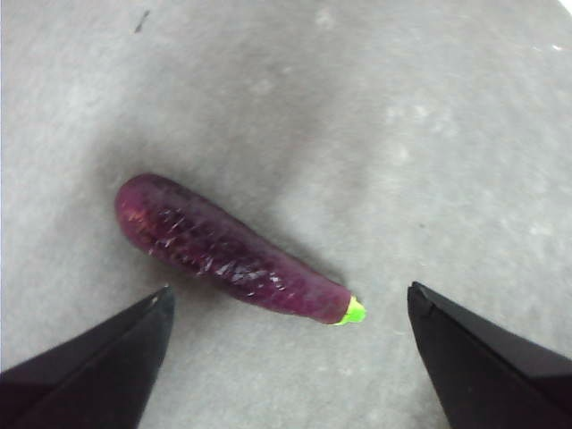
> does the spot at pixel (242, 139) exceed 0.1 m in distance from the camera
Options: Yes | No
Yes
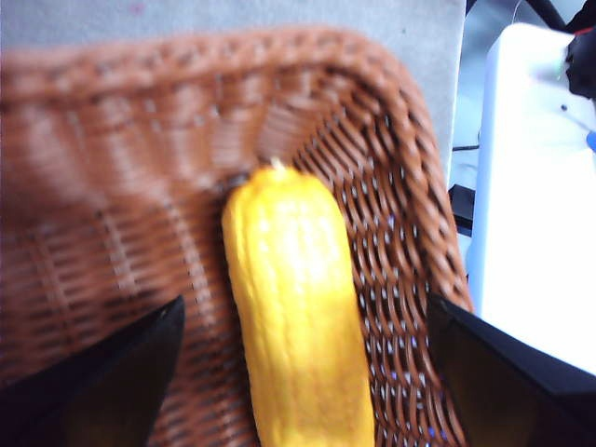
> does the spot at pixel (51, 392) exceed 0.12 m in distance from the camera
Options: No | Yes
No
